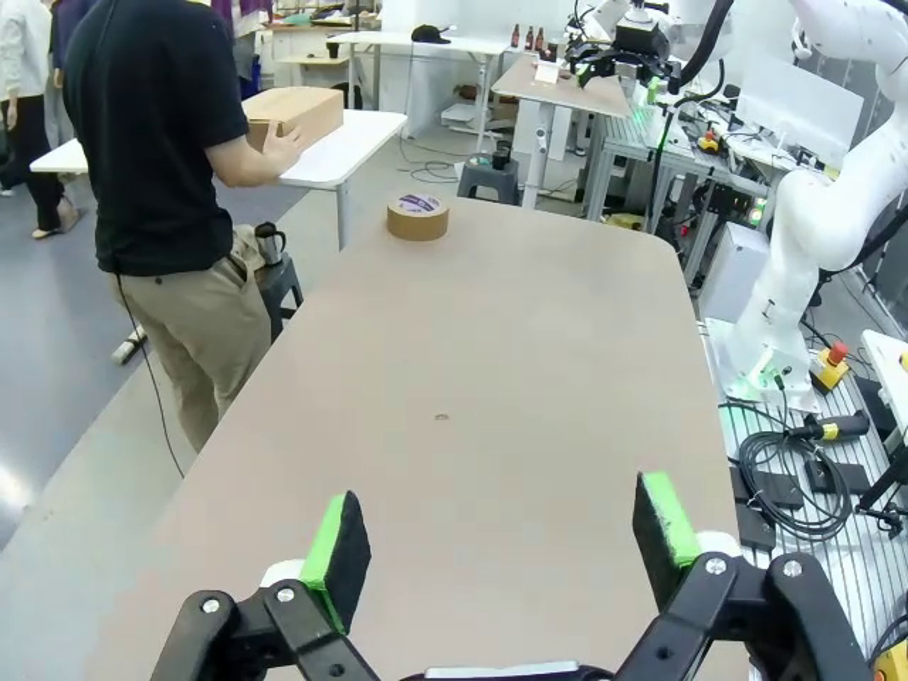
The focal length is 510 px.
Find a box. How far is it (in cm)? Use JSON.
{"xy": [314, 109], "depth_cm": 119.1}
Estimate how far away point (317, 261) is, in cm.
242.0
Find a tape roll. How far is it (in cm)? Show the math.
Position in the image: (417, 216)
Edge pixels: (388, 217), (447, 217)
Span in the image = 447 − 388 = 59 px
Real span ≈ 10.4 cm
Depth = focal length × real span / span in the image = 510 × 10.4 / 59 = 89.9 cm
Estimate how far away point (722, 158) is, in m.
2.154
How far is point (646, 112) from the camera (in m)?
2.465
